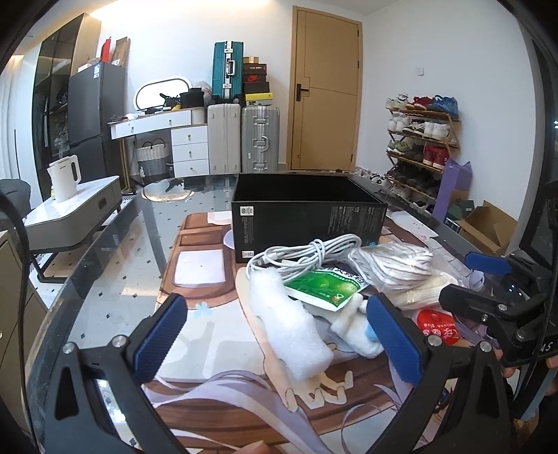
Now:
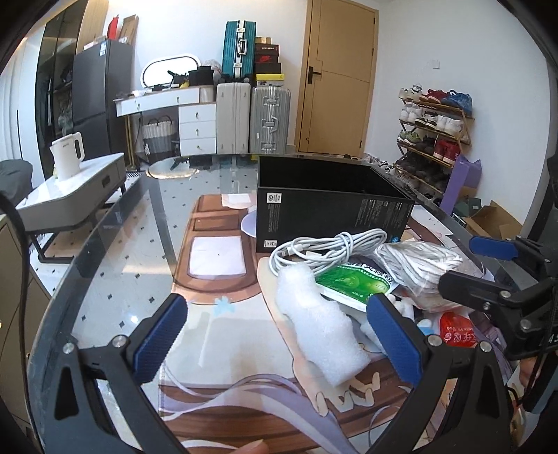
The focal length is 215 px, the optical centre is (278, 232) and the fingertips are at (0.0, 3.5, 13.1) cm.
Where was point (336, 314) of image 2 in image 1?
[302, 314]
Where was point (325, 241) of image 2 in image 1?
[299, 249]
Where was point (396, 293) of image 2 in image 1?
[365, 292]
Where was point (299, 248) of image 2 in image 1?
[273, 257]
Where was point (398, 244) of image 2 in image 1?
[371, 247]
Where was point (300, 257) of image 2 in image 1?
[274, 265]
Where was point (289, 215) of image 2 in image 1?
[263, 227]
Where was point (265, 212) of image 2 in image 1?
[239, 224]
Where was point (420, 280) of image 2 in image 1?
[385, 277]
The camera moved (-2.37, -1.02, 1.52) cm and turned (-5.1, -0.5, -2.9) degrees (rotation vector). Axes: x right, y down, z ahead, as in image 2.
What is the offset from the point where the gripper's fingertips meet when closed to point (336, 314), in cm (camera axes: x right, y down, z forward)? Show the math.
In image 1: (302, 314)
Lens distortion: too large to triangulate
Estimated depth ≈ 12.3 cm
Right of the camera ≈ 3.6 cm
Down from the camera ≈ 5.1 cm
Offset = (right, down, depth) − fingertips = (3.6, 5.1, 12.3) − (0.0, 3.5, 13.1) = (3.6, 1.6, -0.8) cm
Would the fingertips close on that exact spot? maybe
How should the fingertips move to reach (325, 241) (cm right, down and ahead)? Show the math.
In image 1: (299, 249)
Lens distortion: small
Corrected for the turn = (299, 249) rotated by (5.1, 0.5, 2.9) degrees = (300, 231)
Disparity in x = 300 − 325 = -25 px
Pixels from centre = 300 − 278 = 22 px
Depth = (focal length × move right − pixels from centre × move ahead) / disparity = (215 × (-2.37) − 22 × 1.52) / (-25) = (-509.55 − 33.44) / (-25) = -542.99 / (-25) = 21.7 cm
Right of the camera ≈ 4.9 cm
Down from the camera ≈ 0.9 cm
Offset = (right, down, depth) − fingertips = (4.9, 0.9, 21.7) − (0.0, 3.5, 13.1) = (4.9, -2.6, 8.6) cm
Would the fingertips close on that exact spot? no
